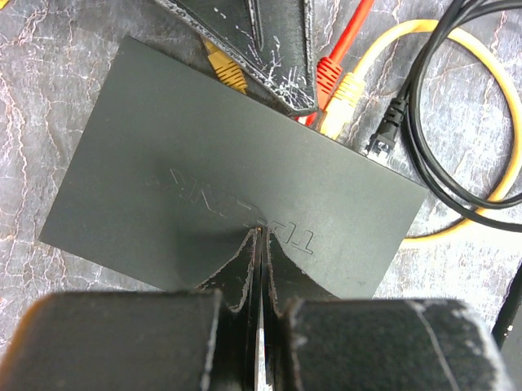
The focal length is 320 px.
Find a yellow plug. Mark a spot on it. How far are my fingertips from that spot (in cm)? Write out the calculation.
Where the fingertips would meet: pixel (261, 236), depth: about 14.9 cm
Yellow plug: pixel (339, 110), depth: about 16.4 cm
Ahead = object depth - fingertip depth = 16.4 - 14.9 = 1.5 cm
Right of the fingertips: about 4.0 cm
Down from the fingertips: about -6.3 cm
Distance = sqrt(ahead^2 + right^2 + down^2) = sqrt(1.5^2 + 4.0^2 + (-6.3)^2) = 7.6 cm
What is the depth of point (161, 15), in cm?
16.5
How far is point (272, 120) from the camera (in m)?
0.146
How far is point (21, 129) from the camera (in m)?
0.160
